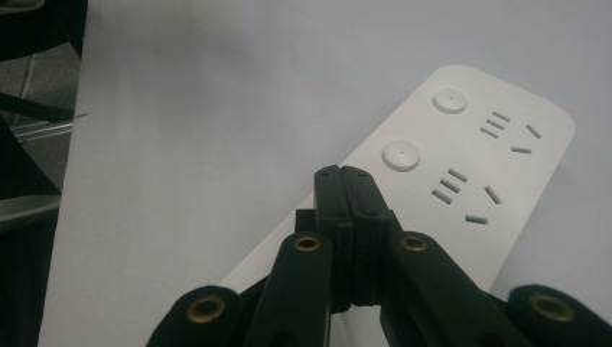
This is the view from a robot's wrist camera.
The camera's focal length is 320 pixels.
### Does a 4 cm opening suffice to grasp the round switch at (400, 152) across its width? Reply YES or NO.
YES.

